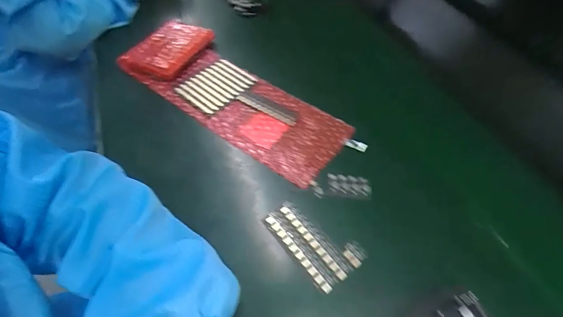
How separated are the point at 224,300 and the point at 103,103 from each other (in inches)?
20.96

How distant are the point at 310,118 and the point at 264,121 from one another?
0.062m

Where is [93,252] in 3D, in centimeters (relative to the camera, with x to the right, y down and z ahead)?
(-15.6, 7.8, 27.1)

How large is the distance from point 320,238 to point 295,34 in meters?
0.698

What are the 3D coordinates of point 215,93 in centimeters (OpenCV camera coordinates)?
(-9.7, -9.5, 47.2)

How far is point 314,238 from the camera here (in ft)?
1.107

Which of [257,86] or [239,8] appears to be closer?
[257,86]

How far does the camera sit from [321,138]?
16.13 inches

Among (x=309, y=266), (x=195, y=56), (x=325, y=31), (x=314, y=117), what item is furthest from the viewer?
(x=325, y=31)

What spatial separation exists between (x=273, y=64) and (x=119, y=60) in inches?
24.15

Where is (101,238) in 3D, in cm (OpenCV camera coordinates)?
(-15.0, 6.6, 27.2)

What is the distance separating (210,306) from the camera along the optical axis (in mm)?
263

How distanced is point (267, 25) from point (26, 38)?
55.3cm

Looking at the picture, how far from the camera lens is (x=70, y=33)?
0.546 m

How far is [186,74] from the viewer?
19.50 inches

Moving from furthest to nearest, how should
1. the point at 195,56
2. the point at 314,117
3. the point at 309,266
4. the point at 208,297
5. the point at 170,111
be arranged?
the point at 170,111, the point at 195,56, the point at 314,117, the point at 309,266, the point at 208,297

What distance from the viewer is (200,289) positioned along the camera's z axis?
26.4cm

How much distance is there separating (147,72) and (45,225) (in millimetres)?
284

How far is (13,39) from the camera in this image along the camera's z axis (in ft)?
1.810

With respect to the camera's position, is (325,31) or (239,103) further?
(325,31)

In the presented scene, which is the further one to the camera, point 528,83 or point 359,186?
point 528,83

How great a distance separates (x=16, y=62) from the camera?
62.2 cm

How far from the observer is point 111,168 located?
332mm
